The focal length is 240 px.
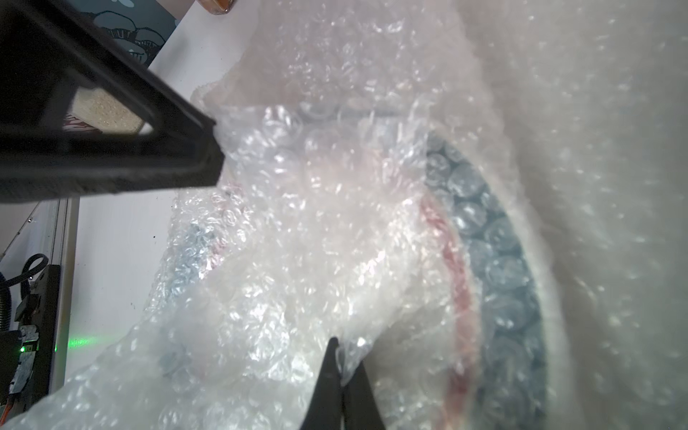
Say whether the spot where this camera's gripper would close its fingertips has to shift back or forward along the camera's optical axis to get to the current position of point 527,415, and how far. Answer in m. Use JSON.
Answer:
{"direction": "back", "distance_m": 0.022}

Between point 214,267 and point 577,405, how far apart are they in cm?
16.1

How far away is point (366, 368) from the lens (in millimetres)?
91

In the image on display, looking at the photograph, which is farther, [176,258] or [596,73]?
[176,258]

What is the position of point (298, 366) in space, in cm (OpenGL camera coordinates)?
(-1.9, -6.3, -10.7)

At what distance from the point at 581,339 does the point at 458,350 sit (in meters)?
0.034

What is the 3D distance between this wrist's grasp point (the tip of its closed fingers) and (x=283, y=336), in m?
0.033

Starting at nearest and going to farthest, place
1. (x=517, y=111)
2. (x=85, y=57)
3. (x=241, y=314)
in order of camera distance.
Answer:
(x=85, y=57) < (x=517, y=111) < (x=241, y=314)

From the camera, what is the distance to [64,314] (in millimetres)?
265

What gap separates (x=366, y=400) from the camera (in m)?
0.065

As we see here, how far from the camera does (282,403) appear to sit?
0.105 metres

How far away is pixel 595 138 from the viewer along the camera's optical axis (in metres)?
0.078

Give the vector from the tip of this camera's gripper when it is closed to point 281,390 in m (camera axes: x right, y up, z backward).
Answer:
(-0.027, -0.023, -0.012)

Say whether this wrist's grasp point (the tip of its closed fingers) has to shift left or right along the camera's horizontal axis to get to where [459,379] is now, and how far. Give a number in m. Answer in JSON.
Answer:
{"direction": "right", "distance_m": 0.040}

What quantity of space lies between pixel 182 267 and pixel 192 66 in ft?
0.697

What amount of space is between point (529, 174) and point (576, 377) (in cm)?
5.8

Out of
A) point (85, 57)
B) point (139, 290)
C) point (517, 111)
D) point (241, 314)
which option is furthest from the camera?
point (139, 290)

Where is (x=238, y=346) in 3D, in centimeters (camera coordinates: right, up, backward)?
(-5.2, -6.3, -12.2)

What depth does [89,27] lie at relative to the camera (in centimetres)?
6.5

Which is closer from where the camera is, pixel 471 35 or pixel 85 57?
pixel 85 57

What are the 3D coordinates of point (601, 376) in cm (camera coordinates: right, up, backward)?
(7.3, -4.3, -6.7)

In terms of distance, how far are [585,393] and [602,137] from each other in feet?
0.238

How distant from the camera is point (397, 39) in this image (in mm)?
110

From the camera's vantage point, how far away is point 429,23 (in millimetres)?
108

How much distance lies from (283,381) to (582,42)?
17.2 centimetres

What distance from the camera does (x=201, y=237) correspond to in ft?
0.499

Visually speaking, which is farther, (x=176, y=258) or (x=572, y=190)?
(x=176, y=258)
